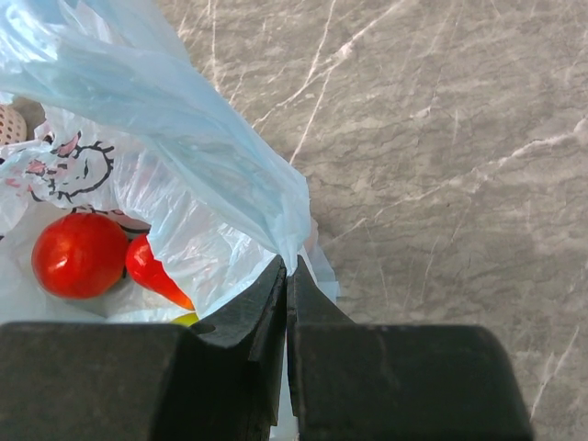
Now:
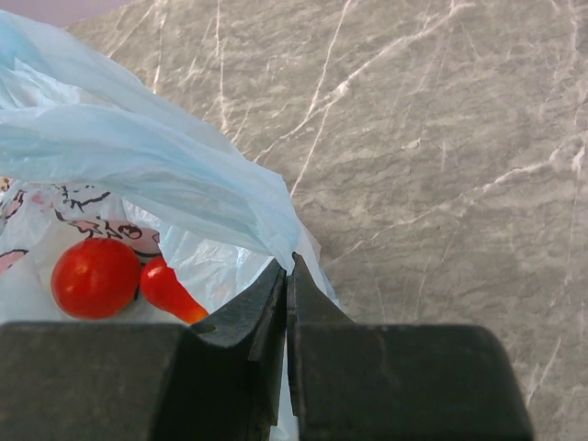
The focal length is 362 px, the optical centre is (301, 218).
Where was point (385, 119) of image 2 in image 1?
[392, 85]
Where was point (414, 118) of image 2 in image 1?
[424, 84]
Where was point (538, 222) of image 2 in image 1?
[559, 200]
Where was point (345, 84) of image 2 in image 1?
[349, 45]
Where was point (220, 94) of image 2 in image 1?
[212, 57]
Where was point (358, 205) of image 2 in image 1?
[361, 179]
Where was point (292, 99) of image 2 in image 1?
[290, 63]
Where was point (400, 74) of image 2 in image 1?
[409, 35]
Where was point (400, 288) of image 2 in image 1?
[405, 269]
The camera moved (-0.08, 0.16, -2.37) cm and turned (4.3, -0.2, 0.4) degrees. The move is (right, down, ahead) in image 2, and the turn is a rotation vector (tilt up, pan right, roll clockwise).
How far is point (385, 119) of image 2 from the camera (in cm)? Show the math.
In image 1: (392, 85)
Lens distortion: small
With the camera's turn undone = (392, 85) rotated by (-4.3, 0.2, -0.4) degrees = (390, 114)
Disparity in x = 390 - 385 = 5 px, too small to triangulate
Depth: about 34.1 cm
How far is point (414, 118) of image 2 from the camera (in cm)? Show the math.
In image 1: (424, 84)
Lens distortion: small
With the camera's turn undone = (424, 84) rotated by (-4.3, 0.2, -0.4) degrees = (422, 113)
Disparity in x = 422 - 414 = 8 px, too small to triangulate
Depth: about 33.0 cm
